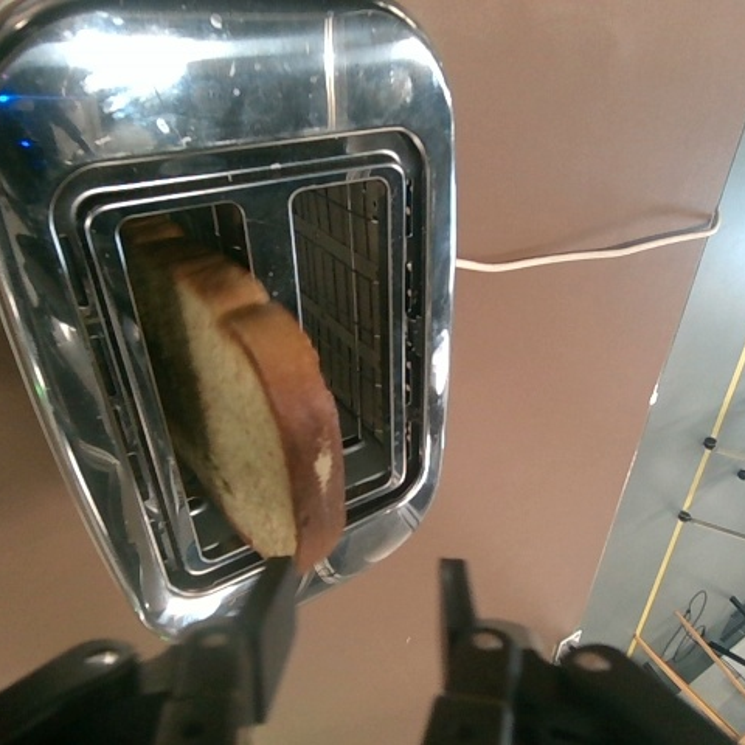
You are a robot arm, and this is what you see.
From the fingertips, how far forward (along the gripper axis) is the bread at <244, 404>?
2.4 centimetres

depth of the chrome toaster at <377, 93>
19.0 centimetres

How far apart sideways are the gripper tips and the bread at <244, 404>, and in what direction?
3.9 centimetres to the left

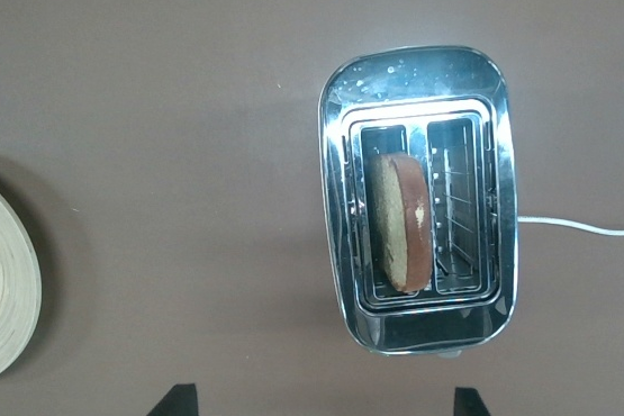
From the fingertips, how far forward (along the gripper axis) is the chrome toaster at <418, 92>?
18.8 centimetres

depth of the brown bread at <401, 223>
30.8 centimetres

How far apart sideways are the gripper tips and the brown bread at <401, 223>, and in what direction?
4.2 centimetres to the right

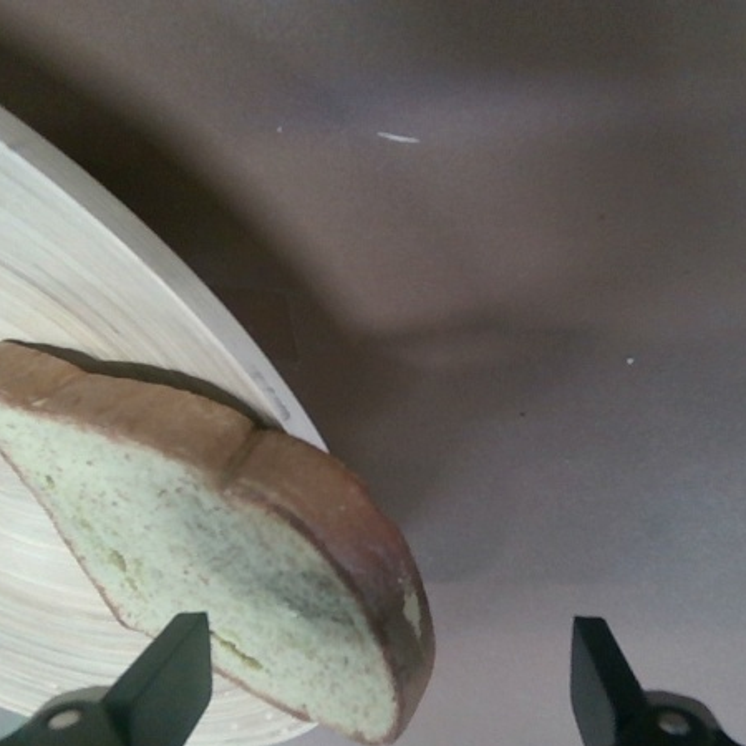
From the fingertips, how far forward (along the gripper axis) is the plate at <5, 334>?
3.7 centimetres

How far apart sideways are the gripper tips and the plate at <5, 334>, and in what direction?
11.9 centimetres to the left

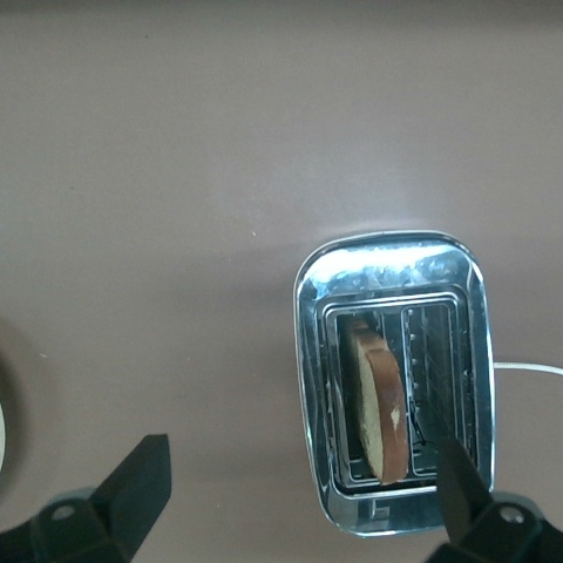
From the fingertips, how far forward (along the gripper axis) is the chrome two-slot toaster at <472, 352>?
19.3 centimetres

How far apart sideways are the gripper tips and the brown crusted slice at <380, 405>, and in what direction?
4.1 centimetres to the right

